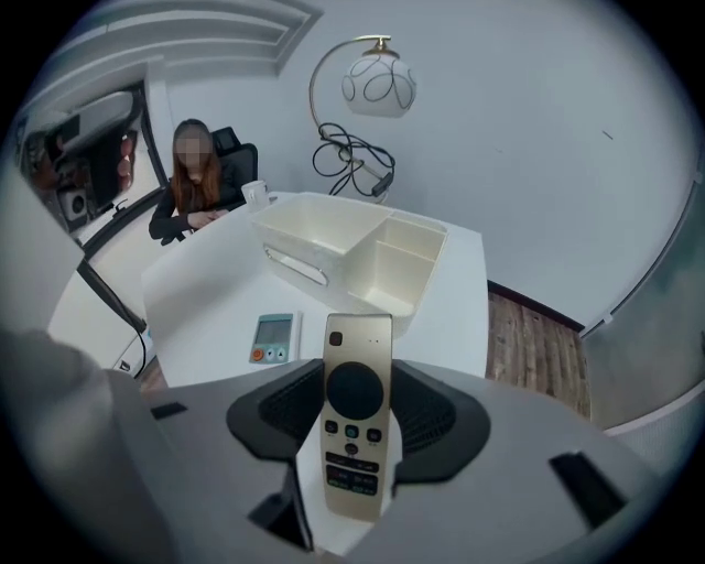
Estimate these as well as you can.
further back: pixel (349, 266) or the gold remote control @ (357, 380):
pixel (349, 266)
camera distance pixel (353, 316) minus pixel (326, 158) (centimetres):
-106.8
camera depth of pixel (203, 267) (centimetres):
29.2
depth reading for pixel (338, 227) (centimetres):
27.3
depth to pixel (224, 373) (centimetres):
15.2
